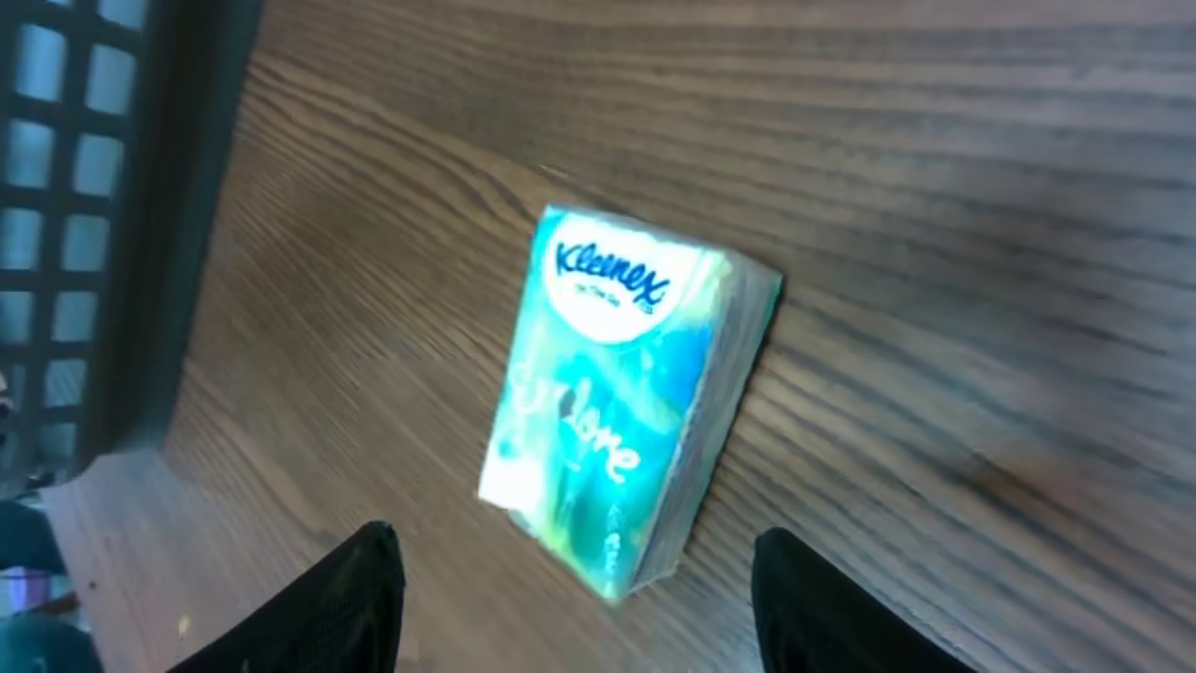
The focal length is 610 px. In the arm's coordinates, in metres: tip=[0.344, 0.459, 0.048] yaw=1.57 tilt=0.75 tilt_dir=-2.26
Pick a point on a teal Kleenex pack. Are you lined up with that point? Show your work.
Teal Kleenex pack: at (645, 309)
Where the gripper would land, going straight down: (732, 489)
Gap right in the picture ≈ -0.006 m
Gap up in the picture ≈ 0.040 m
Picture right, in the arm's axes = (cos(yaw), sin(yaw)) = (cos(1.57), sin(1.57)) = (0.001, 1.000)
Picture up, in the arm's axes = (-sin(yaw), cos(yaw)) = (-1.000, 0.001)
Move = gap right × picture right + gap up × picture up = -0.006 × (0.001, 1.000) + 0.040 × (-1.000, 0.001) = (-0.040, -0.006) m
Goal = tip + move = (0.344, 0.459) + (-0.040, -0.006) = (0.304, 0.453) m
Length of the move = √((-0.040)² + (-0.006)²) = 0.040 m
Lined up (within 0.02 m)? 0.040 ≥ 0.02, so no
